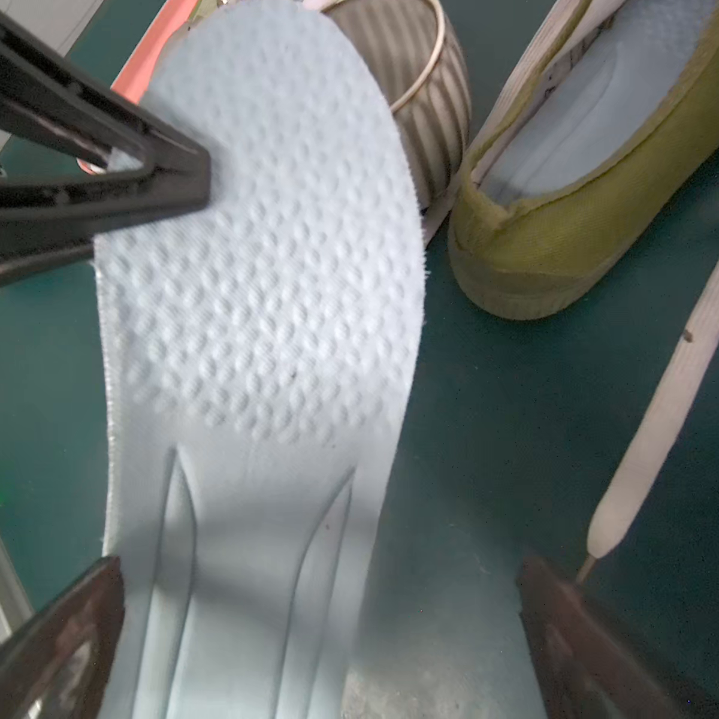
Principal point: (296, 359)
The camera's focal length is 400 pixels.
Q1. Using camera axes x right, y up, z backward, what displacement in centimetres would take the gripper's fingertips to the shoe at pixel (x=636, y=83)?
A1. (14.6, 16.3, -8.5)

Q2. The insole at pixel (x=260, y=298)'s position minus the fingertip position, in camera axes x right, y up, z backward, units of centimetres: what is it?
A2. (-1.2, 6.4, -0.5)

